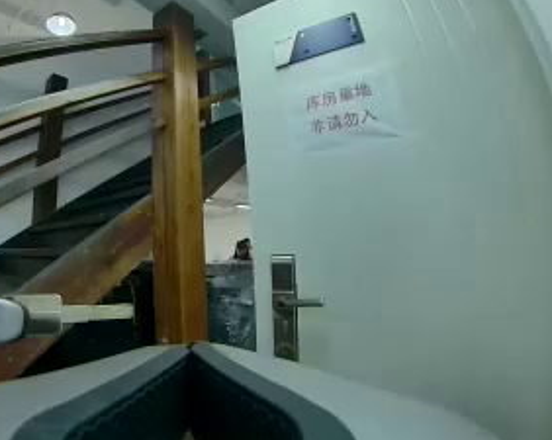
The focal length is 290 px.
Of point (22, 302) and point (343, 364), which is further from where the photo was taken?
point (343, 364)

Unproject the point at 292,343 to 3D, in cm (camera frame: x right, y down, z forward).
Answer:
(5.7, 35.5, 84.7)

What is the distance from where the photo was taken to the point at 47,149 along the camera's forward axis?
1.666 metres

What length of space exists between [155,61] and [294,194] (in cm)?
86.5

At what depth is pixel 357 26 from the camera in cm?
79.8

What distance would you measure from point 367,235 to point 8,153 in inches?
87.28

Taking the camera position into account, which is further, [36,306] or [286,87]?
[286,87]

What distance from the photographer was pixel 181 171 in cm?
108.1

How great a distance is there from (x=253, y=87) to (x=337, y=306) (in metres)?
0.709

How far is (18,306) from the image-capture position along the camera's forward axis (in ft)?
0.377

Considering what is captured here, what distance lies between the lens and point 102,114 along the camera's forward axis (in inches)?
81.58

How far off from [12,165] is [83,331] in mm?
1304

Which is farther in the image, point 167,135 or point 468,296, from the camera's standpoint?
point 167,135

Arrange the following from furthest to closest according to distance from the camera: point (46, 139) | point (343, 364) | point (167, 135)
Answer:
point (46, 139) > point (167, 135) > point (343, 364)

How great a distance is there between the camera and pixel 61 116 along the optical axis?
1.747 meters

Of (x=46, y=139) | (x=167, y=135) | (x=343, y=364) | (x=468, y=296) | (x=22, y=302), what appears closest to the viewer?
(x=22, y=302)

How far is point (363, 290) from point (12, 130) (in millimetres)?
2307

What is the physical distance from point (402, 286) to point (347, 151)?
374 millimetres

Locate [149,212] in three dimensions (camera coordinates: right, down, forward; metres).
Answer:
(-0.499, -0.030, 1.110)

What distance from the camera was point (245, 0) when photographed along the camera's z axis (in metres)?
1.423

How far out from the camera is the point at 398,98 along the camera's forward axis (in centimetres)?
76.2

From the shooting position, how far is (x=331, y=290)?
2.685ft

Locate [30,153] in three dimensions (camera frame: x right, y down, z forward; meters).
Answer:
(-1.729, -0.484, 1.624)
